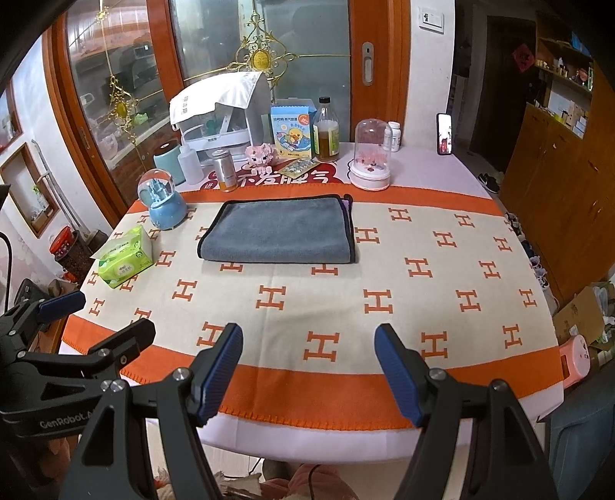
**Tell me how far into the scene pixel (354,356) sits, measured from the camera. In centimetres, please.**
~31.4 centimetres

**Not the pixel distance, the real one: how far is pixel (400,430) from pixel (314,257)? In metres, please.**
~0.311 metres

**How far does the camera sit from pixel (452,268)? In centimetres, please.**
~39.5 centimetres

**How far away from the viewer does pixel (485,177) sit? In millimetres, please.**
~1876 millimetres

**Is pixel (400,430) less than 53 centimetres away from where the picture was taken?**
yes

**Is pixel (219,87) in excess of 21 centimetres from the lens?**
yes

